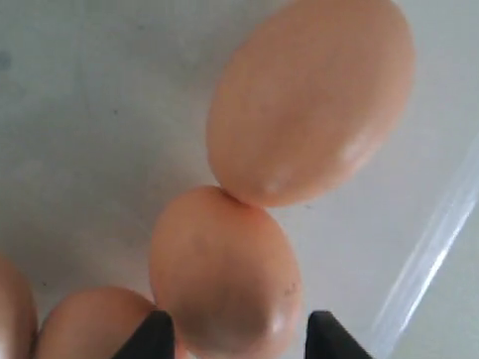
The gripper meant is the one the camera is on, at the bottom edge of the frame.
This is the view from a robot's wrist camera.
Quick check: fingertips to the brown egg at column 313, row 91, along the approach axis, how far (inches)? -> Still 0.3 in.
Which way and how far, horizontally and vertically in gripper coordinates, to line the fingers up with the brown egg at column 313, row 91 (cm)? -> It's 1.6 cm to the right and 6.0 cm up in the gripper's frame.
